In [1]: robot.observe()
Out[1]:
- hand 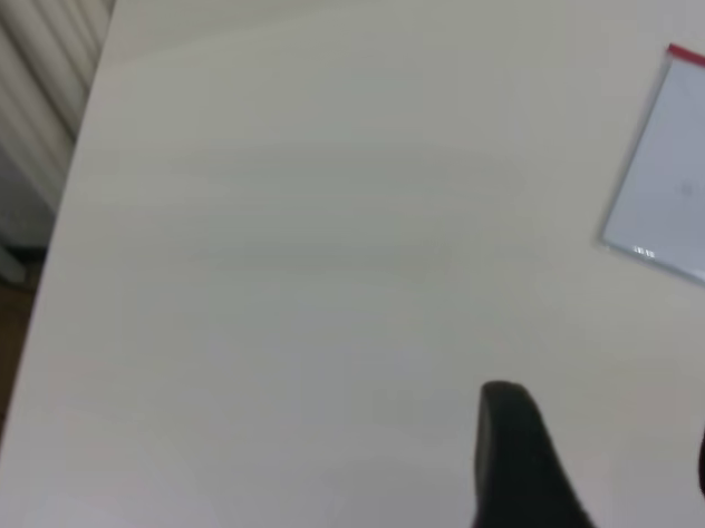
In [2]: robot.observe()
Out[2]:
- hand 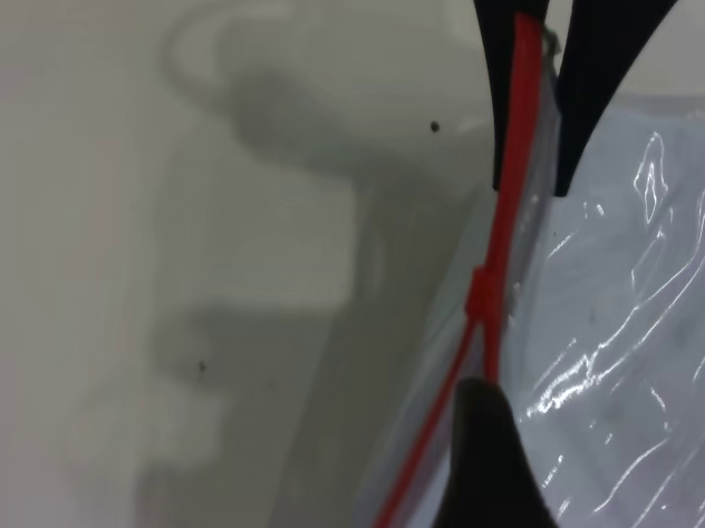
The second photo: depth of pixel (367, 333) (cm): 30
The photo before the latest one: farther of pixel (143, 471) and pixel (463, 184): pixel (463, 184)
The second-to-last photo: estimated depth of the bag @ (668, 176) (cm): 60
